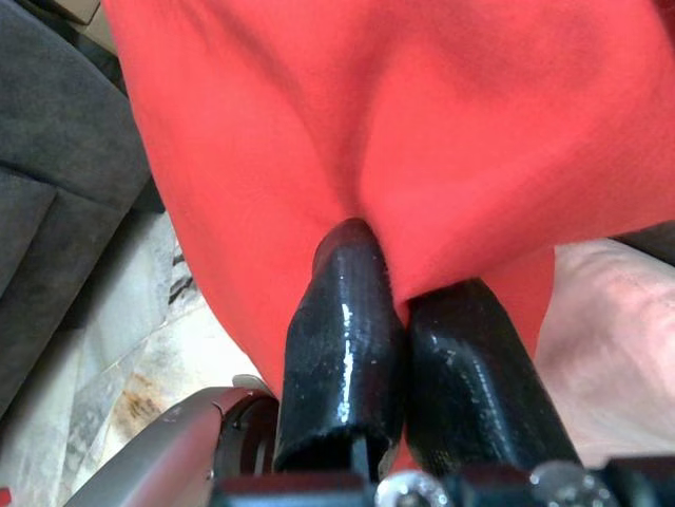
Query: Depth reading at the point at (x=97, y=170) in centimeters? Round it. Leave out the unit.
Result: 80
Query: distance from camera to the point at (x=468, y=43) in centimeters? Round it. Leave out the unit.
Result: 6
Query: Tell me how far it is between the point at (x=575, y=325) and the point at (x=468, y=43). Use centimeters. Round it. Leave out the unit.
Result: 17
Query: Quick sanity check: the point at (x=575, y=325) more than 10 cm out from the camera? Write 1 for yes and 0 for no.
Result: 1
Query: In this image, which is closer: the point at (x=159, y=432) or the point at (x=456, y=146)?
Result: point at (x=456, y=146)
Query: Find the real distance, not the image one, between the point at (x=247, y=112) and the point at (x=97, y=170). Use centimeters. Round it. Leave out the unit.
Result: 82
